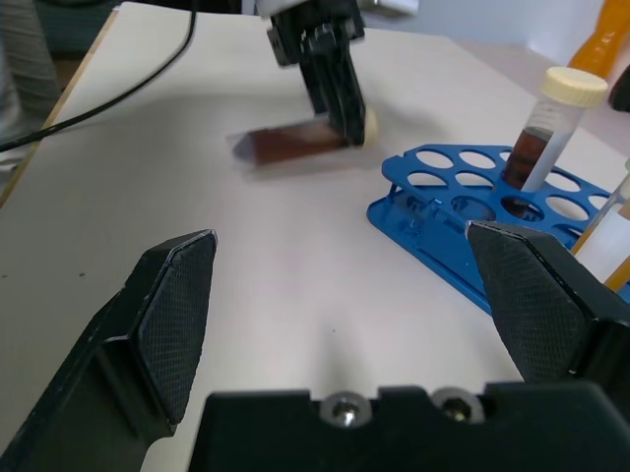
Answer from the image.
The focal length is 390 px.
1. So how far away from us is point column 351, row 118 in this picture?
around 27.4 cm
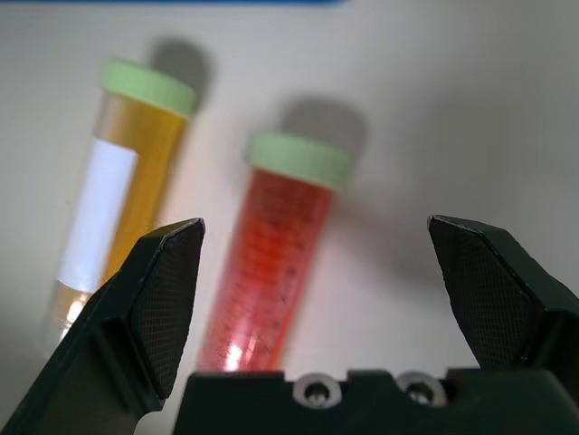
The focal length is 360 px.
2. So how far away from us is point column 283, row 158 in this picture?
around 11.2 cm
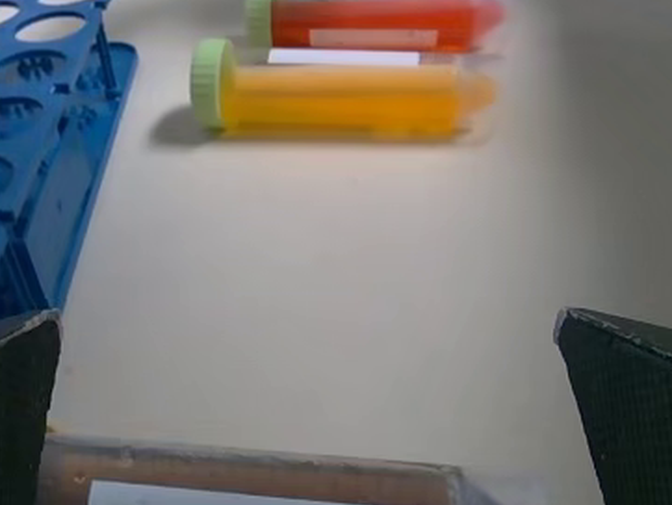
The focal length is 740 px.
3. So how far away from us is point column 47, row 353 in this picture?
around 9.1 cm
